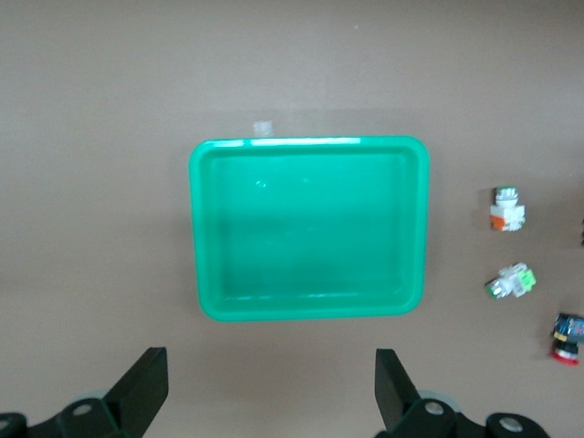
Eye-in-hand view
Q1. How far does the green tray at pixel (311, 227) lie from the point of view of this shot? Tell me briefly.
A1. Around 20.8 in.

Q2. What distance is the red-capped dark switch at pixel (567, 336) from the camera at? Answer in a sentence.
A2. That's 22.1 in.

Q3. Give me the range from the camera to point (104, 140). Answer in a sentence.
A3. The camera is 19.4 in from point (104, 140).

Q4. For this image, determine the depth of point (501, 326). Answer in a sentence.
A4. That's 22.7 in.

